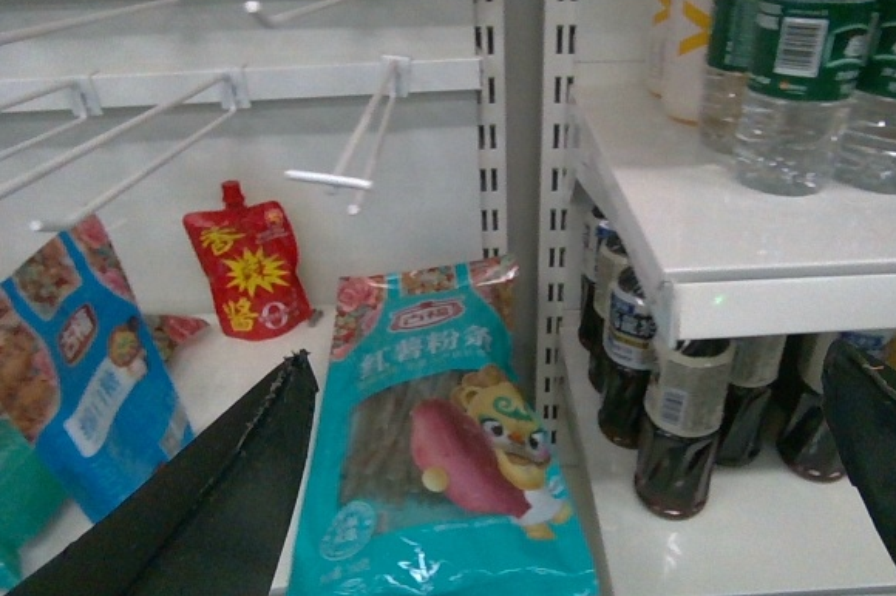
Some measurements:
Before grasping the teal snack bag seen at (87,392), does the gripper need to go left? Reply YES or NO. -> YES
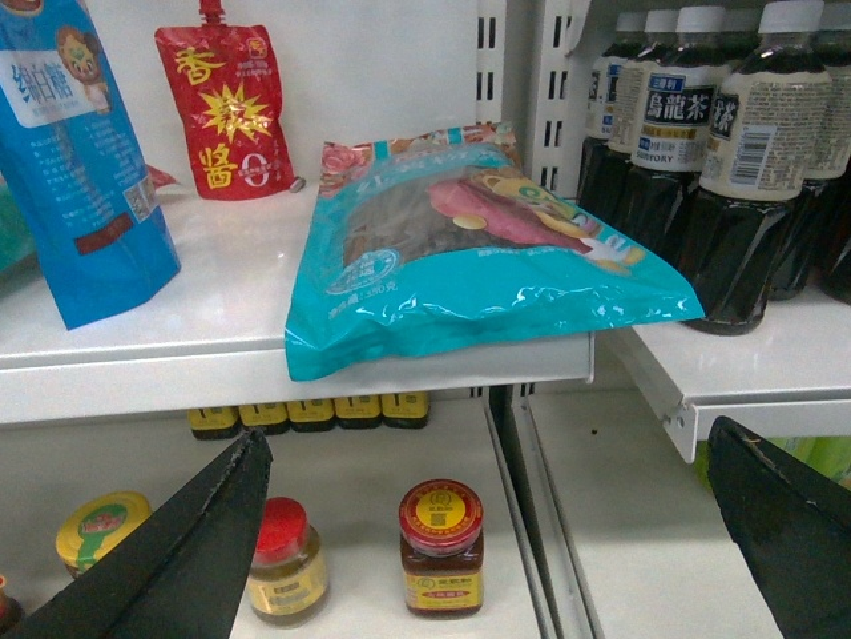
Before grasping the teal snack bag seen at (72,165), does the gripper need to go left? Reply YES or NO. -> YES
